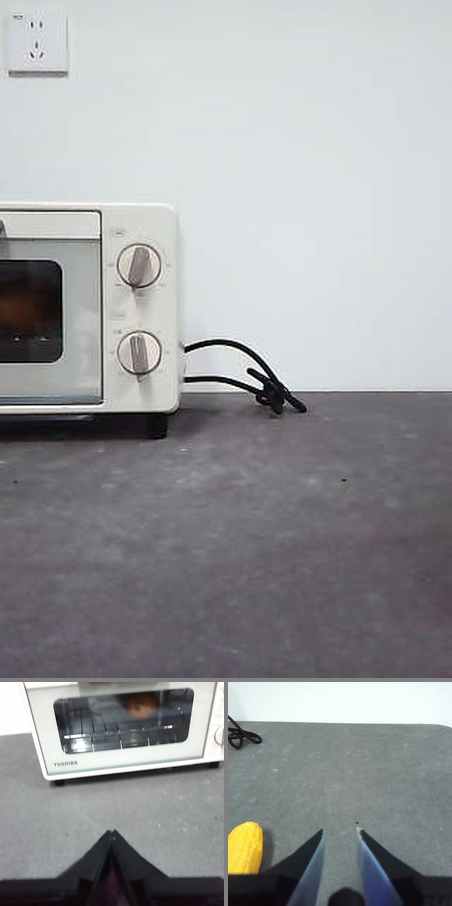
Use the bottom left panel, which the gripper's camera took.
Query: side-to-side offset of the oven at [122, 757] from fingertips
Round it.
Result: 2 centimetres right
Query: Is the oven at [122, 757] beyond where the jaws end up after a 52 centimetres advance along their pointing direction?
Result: No
